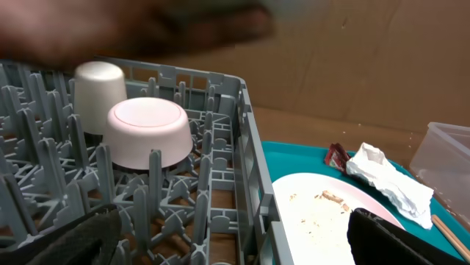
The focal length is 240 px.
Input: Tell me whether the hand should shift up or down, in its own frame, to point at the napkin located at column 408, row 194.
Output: down
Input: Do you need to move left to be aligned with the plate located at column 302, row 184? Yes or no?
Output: no
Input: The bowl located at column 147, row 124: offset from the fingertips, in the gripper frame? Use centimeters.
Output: left by 10.4 cm, down by 4.3 cm, forward by 18.9 cm
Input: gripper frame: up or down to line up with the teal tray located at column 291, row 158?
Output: down
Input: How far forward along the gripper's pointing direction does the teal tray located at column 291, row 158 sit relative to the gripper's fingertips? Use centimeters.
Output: 30.5 cm
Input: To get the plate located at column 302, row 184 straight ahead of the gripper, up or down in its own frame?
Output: down
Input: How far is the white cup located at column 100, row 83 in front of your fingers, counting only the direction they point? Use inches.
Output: 9.4 in
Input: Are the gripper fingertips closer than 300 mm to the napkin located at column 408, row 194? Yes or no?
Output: no
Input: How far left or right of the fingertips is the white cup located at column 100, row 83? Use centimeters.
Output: left by 17.8 cm
